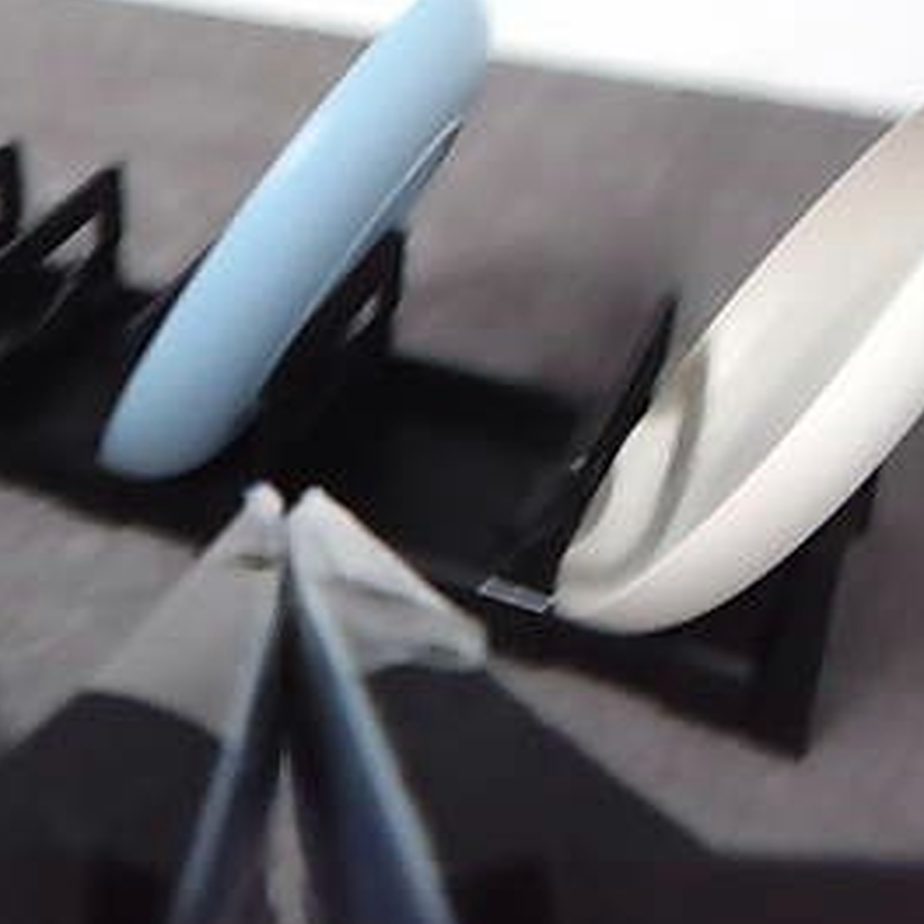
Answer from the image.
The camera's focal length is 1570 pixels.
1. length the plate located at (369, 148) please
Use a full sentence.
Along its longest axis, the plate located at (369, 148) measures 7.1 in.
2. What distance is the plate located at (369, 148) from the camera at? Use a full sentence.
By my estimate, the plate located at (369, 148) is 17.0 in from the camera.
